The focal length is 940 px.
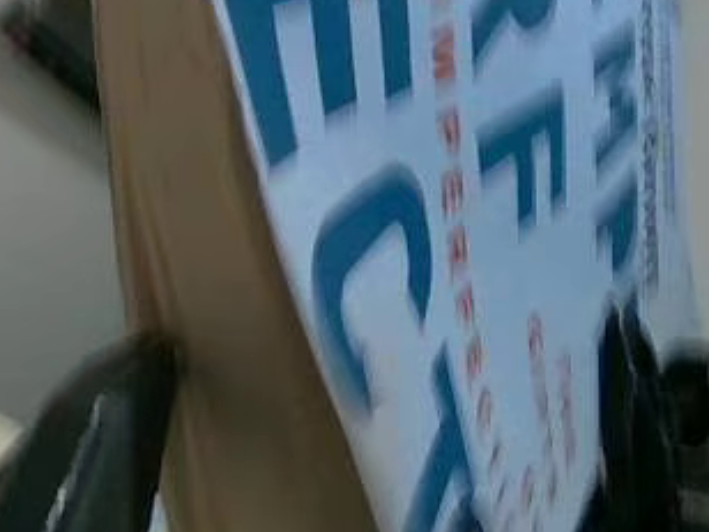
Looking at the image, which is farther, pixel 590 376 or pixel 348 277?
pixel 590 376

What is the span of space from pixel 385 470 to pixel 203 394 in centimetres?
2.2

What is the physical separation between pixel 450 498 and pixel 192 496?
32 mm

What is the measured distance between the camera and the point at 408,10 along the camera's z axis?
10.8cm

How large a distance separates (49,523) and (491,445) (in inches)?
3.13

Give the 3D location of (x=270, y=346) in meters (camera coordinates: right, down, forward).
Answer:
(-0.009, 0.008, 0.101)

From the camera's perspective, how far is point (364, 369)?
0.346 ft

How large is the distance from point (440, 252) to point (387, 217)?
0.60 inches

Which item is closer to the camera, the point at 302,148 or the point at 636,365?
the point at 302,148

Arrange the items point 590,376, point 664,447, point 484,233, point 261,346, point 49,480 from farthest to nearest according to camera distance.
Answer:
point 664,447 > point 590,376 > point 484,233 > point 261,346 > point 49,480

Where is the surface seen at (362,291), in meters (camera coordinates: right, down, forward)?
(0.001, 0.003, 0.106)

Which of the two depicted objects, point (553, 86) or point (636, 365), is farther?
point (636, 365)

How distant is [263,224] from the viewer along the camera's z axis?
0.307ft

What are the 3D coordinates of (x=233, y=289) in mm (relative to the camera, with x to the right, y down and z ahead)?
(-13, 2, 99)

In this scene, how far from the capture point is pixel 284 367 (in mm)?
101

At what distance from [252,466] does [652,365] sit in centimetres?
18.8

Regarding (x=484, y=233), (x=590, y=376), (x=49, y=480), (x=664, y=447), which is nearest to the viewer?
(x=49, y=480)

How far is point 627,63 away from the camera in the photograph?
20.8 centimetres

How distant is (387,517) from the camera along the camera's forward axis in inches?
4.23

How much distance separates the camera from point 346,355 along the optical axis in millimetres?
103

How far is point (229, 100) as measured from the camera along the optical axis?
88 mm

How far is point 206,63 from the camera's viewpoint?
0.087m
